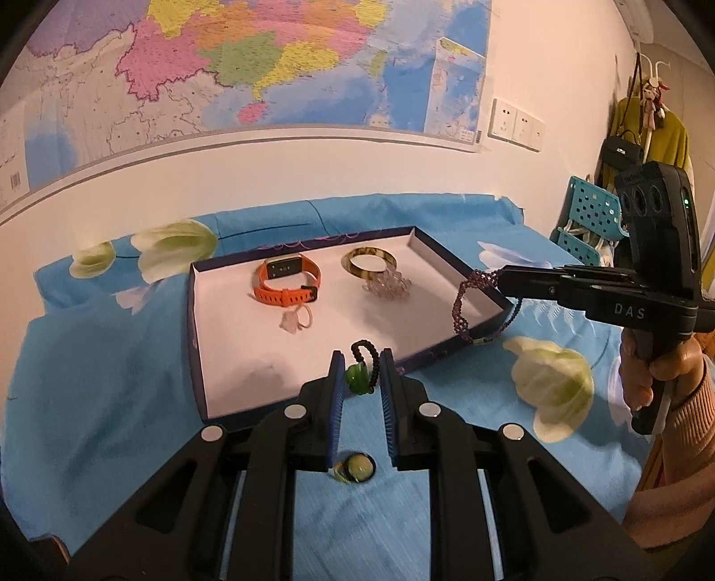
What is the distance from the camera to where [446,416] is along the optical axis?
7.4 centimetres

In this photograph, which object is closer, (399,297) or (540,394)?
(540,394)

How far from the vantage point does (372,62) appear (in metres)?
0.292

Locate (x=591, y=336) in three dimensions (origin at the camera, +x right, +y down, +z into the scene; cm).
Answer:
(31.1, 6.5, 26.8)

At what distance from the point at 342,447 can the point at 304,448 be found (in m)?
0.113

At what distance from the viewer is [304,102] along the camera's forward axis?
296 mm

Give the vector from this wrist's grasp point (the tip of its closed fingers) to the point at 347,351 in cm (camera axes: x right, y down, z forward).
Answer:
(-1.0, 2.0, 9.9)

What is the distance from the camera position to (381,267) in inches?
13.32

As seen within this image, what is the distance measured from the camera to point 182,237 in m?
0.302

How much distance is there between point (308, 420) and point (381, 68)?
42.4 centimetres

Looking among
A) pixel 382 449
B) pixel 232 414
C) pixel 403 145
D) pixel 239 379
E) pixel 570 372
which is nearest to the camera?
pixel 232 414

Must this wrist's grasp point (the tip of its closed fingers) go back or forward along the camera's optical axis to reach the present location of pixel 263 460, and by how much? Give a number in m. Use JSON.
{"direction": "back", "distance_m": 0.073}

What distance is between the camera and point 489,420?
0.607 ft

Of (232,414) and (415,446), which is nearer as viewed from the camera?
(415,446)

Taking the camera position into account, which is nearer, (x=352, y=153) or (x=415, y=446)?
(x=415, y=446)

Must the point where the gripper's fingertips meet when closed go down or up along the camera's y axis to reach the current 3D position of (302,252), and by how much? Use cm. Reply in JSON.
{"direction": "up", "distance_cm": 7.6}

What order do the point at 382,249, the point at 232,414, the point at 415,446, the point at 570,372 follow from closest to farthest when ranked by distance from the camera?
the point at 415,446 < the point at 232,414 < the point at 570,372 < the point at 382,249

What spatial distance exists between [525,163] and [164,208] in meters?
0.773

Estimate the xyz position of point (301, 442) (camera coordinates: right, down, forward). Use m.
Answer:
(-0.017, 0.045, 0.070)

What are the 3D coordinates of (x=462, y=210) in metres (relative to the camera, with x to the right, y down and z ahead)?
(0.208, -0.156, 0.515)

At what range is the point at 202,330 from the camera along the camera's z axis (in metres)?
0.223

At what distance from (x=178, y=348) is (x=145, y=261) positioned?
0.173m

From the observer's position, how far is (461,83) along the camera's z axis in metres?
0.367

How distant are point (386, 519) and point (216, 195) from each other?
1.266 feet

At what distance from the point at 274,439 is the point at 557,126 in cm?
92.3

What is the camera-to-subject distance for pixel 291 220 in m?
0.365

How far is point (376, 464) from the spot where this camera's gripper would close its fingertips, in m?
0.087
